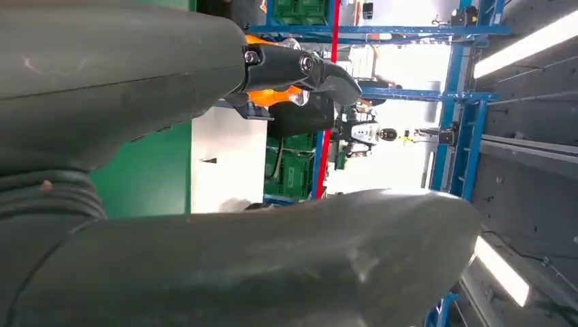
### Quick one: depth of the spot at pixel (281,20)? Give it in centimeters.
263.0 cm or so.

